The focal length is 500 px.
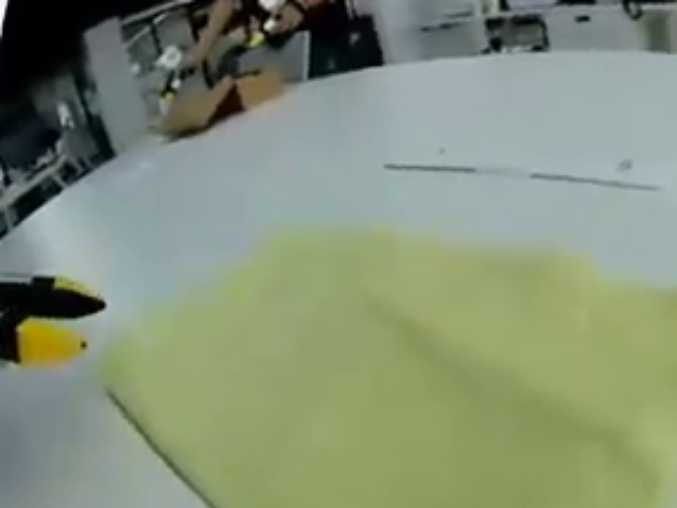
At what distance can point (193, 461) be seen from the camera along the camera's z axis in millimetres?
240

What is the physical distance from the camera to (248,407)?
0.262 m

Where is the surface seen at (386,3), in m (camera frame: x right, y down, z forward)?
(0.170, -1.367, 2.508)

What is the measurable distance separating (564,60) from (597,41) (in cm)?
134.1

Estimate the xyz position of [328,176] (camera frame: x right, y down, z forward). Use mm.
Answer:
(-13, -86, 561)

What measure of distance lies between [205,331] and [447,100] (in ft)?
1.760

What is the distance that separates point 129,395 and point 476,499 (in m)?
0.245

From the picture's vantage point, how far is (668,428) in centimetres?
15.1

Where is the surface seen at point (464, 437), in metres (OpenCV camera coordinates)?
(0.049, 0.076, 0.191)

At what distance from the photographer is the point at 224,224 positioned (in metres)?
0.541

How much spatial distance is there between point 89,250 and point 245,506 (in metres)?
0.613

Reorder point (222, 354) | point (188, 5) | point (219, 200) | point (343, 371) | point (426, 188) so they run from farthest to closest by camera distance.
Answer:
point (188, 5) > point (219, 200) > point (426, 188) > point (222, 354) > point (343, 371)

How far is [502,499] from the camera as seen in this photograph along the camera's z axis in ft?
0.524

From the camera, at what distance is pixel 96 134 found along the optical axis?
5.080 meters

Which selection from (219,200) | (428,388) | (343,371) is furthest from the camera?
(219,200)

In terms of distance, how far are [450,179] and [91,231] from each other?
2.122ft

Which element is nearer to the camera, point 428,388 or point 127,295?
point 428,388

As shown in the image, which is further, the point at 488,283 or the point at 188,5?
the point at 188,5

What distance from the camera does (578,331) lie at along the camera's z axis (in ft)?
0.715

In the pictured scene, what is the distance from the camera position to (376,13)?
2.542m

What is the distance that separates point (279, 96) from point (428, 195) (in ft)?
3.439

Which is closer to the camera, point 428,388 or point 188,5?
point 428,388

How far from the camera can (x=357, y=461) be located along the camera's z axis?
0.668 feet
